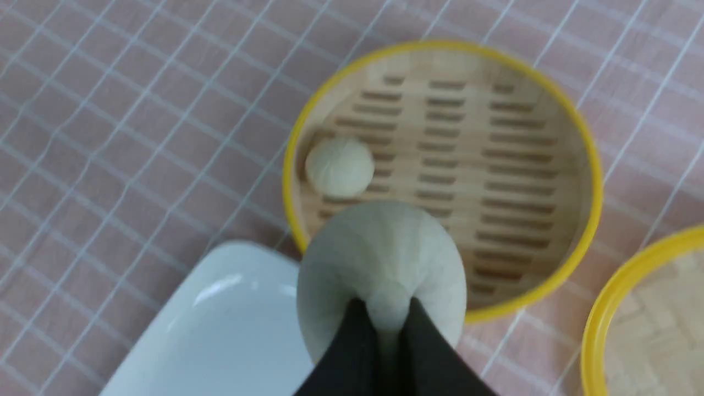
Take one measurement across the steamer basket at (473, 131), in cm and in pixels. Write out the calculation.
True size ≈ 22.1 cm
Edge pixels: (302, 111), (593, 232)
Size in the image = √((593 - 302)² + (232 - 111)²) = 315 px
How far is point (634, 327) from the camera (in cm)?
35.7
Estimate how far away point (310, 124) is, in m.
0.383
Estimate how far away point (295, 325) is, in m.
0.400
